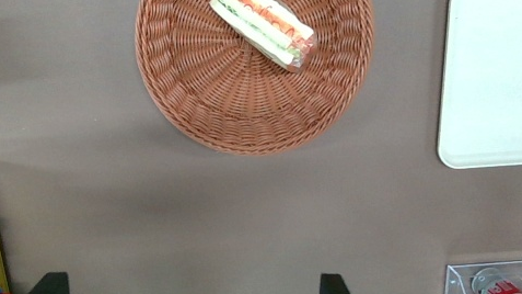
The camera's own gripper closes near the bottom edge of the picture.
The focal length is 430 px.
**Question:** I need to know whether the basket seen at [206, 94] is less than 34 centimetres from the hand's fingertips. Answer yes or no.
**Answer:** no

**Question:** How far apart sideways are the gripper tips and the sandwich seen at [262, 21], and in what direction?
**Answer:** 2.0 inches right

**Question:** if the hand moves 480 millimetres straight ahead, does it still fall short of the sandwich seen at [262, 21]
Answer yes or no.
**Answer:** no

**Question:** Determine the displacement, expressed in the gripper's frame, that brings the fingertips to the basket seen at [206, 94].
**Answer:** 0.7 inches left, 1.9 inches up, 17.0 inches forward

